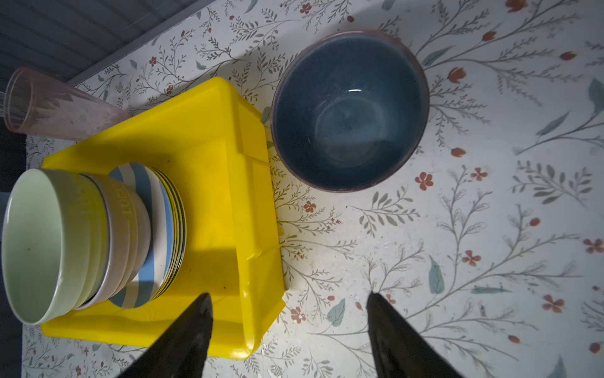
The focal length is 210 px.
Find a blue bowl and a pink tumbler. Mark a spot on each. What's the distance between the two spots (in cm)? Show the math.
Blue bowl: pixel (349, 111), depth ≈ 25.3 cm
Pink tumbler: pixel (55, 111), depth ≈ 29.3 cm
Difference in the image plane ≈ 39.7 cm
Depth difference = 29.3 - 25.3 = 4.0 cm
Straight-line distance = √(difference in the image plane² + depth difference²) = √(39.7² + 4.0²) = 39.9 cm
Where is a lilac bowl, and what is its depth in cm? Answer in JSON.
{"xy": [127, 226], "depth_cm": 25.2}
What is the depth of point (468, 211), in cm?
20.5
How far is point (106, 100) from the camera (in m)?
0.445
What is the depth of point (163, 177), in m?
0.320
